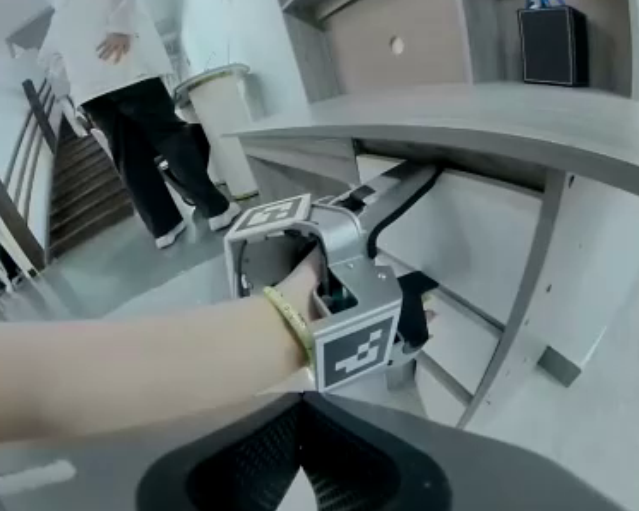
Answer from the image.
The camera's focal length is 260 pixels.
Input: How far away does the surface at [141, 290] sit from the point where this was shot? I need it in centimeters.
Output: ~96.2 centimeters
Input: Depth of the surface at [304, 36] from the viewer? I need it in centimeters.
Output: ~72.4 centimeters
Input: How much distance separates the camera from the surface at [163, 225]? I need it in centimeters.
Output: ~120.9 centimeters
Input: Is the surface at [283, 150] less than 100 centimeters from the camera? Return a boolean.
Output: true
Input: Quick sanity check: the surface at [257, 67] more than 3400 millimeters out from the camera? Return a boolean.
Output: false
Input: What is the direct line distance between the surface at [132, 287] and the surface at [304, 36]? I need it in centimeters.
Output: ~121.5 centimeters
